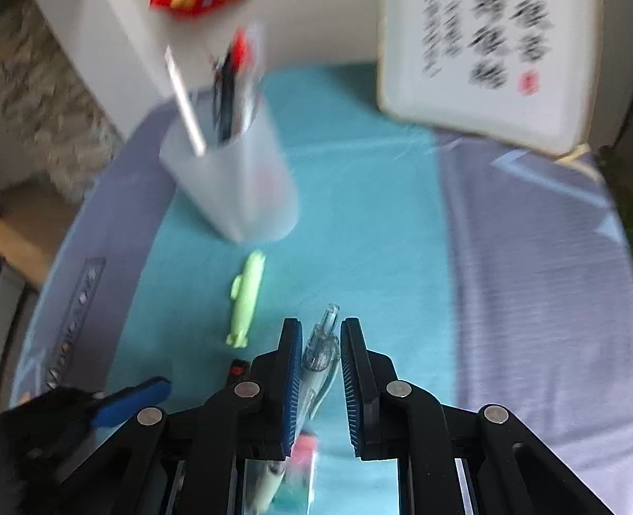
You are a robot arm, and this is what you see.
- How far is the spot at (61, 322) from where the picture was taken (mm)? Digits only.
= 256
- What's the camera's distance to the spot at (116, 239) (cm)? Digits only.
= 29.4
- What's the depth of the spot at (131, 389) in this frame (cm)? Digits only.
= 16.3
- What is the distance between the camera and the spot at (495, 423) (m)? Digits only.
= 0.062
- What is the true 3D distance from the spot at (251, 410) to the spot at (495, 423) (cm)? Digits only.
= 6.1
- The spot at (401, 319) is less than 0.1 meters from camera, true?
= No
